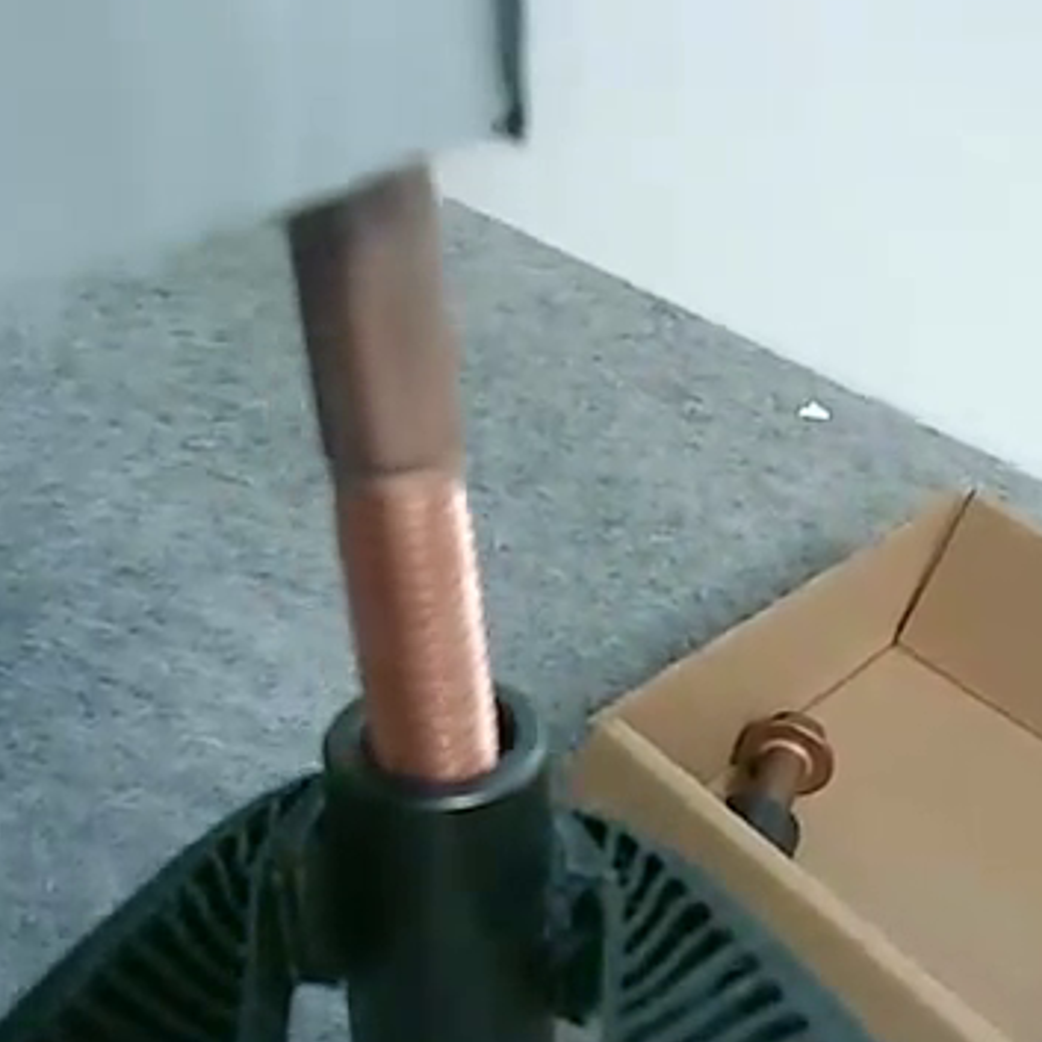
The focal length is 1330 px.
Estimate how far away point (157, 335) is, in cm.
41.2
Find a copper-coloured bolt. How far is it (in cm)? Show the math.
Location: (780, 754)
Edges: (734, 754), (814, 791)
Span in the image = √((814 - 734)² + (791 - 754)²) = 88 px
Actual span ≈ 1.9 cm
Depth = focal length × actual span / span in the image = 1330 × 1.9 / 88 = 28.7 cm
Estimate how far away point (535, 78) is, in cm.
51.1
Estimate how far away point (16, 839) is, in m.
0.25
